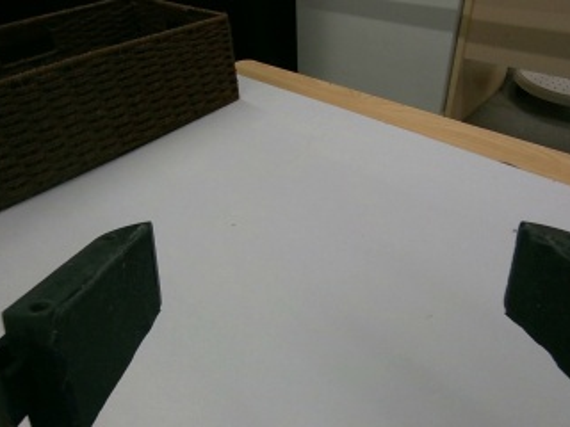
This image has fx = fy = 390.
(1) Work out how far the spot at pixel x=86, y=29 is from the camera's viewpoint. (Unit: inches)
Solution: Seen from the camera, the spot at pixel x=86, y=29 lies at a depth of 24.8 in.
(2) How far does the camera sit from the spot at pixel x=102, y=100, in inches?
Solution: The spot at pixel x=102, y=100 has a depth from the camera of 17.5 in.
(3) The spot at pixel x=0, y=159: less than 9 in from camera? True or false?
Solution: False.
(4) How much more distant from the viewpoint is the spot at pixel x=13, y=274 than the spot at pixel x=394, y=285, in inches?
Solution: Behind the spot at pixel x=394, y=285, at a greater camera distance, sits the spot at pixel x=13, y=274, by 1.9 in.
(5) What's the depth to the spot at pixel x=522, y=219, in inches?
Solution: From the lens, the spot at pixel x=522, y=219 is about 13.3 in away.
